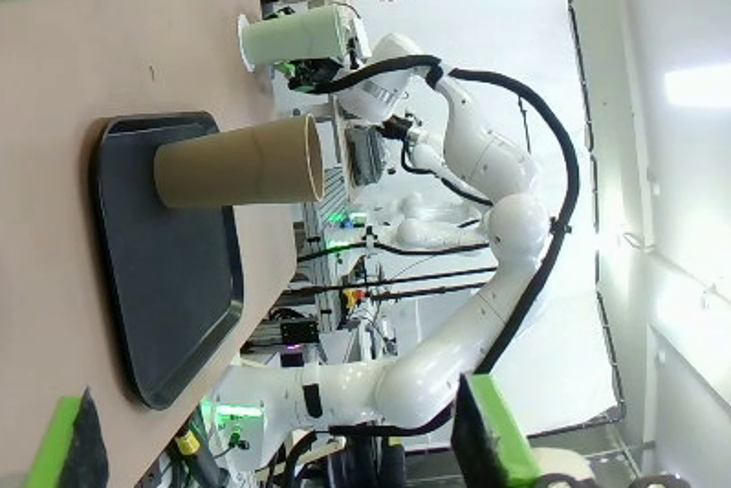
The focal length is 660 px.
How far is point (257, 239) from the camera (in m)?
1.02
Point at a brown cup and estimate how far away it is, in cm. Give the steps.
Location: (268, 162)
Edge pixels: (234, 131), (242, 204)
Size in pixels = sqrt((242 - 234)^2 + (204 - 131)^2) = 73 px
True size ≈ 6.9 cm
Depth = focal length * true size / size in pixels = 660 * 6.9 / 73 = 62.4 cm
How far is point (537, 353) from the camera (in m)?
3.46
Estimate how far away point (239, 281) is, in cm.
85.4
